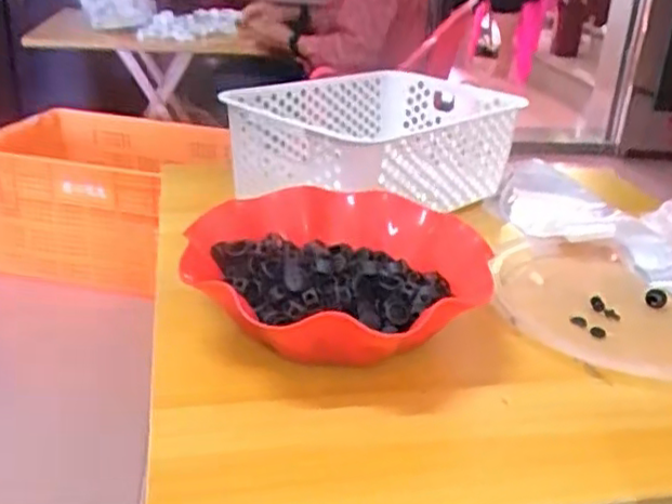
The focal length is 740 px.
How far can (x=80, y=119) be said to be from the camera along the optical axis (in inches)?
81.94

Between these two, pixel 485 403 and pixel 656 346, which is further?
pixel 656 346

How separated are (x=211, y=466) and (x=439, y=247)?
0.942 ft

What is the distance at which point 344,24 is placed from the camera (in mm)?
2219

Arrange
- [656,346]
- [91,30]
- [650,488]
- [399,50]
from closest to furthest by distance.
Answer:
[650,488], [656,346], [91,30], [399,50]

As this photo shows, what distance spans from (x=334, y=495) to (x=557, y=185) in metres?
0.655

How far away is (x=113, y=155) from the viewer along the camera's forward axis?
2159 millimetres

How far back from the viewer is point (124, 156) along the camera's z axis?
2157 mm

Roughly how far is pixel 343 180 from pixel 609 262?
267 mm

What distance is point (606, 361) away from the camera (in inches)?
21.65

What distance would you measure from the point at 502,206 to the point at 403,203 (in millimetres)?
250

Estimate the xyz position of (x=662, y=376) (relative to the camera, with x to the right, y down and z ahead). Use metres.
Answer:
(0.245, 0.094, 0.542)

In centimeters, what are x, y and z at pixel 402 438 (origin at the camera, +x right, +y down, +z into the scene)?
(4.2, 11.7, 46.1)

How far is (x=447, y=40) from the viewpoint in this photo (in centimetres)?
200.2

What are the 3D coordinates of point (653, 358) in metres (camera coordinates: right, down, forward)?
(0.246, 0.083, 0.560)

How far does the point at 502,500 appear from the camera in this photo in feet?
1.366

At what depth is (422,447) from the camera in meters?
0.455

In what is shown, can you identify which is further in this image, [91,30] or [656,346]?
[91,30]

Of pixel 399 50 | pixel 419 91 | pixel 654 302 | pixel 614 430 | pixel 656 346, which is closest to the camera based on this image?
pixel 614 430

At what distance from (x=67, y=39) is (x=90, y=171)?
57.3 centimetres

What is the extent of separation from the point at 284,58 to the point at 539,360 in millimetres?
1934

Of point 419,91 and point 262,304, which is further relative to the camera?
point 419,91

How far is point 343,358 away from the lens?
508 millimetres
